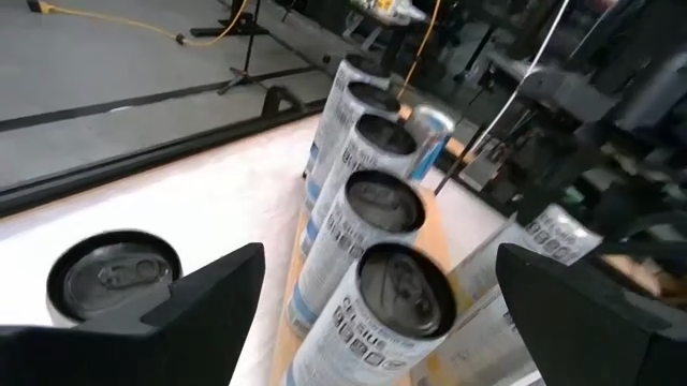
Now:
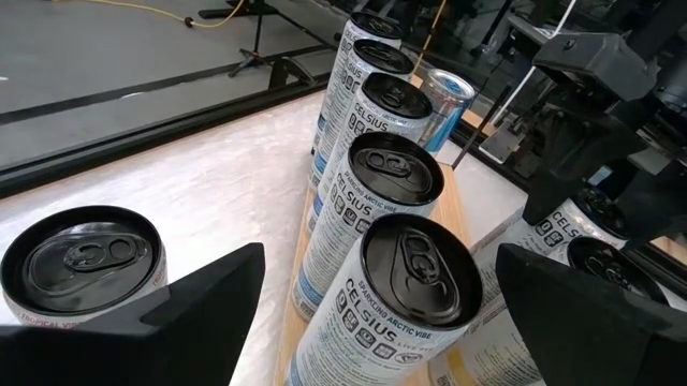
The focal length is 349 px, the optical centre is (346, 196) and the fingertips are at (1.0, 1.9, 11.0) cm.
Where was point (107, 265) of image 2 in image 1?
[135, 283]
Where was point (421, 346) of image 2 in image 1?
[405, 355]
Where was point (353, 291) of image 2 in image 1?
[349, 307]
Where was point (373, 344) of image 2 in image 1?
[365, 353]
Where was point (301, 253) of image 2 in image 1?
[295, 273]
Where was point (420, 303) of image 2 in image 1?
[405, 318]
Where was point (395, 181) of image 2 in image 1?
[385, 213]
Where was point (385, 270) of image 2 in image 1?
[376, 290]
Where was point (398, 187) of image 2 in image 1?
[388, 217]
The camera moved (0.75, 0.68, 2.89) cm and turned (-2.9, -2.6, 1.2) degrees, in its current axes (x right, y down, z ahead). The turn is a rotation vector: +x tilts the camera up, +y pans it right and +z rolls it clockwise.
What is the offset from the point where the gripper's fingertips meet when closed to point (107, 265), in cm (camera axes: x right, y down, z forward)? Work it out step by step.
Match in image 1: (135, 283)
Lens distortion: small
With the camera's turn undone = (135, 283) rotated by (2.9, 2.6, -1.2) degrees = (160, 267)
Shift in x = 160 - 107 = 53 px
Pixels from centre = 160 - 346 = -186 px
Depth = (focal length · move right - pixels from centre · move ahead) / shift = (349 · 0.75 - (-186) · 2.89) / 53 = (261.75 - (-537.54)) / 53 = 799.29 / 53 = 15.1 cm
Right of the camera ≈ -10.5 cm
Down from the camera ≈ 3.0 cm
From the fingertips = (right, down, depth) - fingertips = (-10.5, 3.0, 15.1) - (1.0, 1.9, 11.0) = (-11.5, 1.1, 4.1) cm
Between the fingers? no
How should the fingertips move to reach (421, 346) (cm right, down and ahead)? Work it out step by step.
Match in image 1: (405, 355)
Lens distortion: small
With the camera's turn undone = (405, 355) rotated by (2.9, 2.6, -1.2) degrees = (423, 334)
Shift in y = 334 - 346 = -12 px
Pixels from centre = 334 - 196 = 138 px
Depth = (focal length · move down - pixels from centre · move ahead) / shift = (349 · 0.68 - 138 · 2.89) / (-12) = (237.32 - 398.82) / (-12) = -161.5 / (-12) = 13.5 cm
Right of the camera = (x - centre x) · depth / focal length = (421 - 346) · 13.5 / 349 = 2.9 cm
Down from the camera = (y - centre y) · depth / focal length = (346 - 196) · 13.5 / 349 = 5.8 cm
From the fingertips = (right, down, depth) - fingertips = (2.9, 5.8, 13.5) - (1.0, 1.9, 11.0) = (1.9, 3.9, 2.5) cm
Between the fingers? no
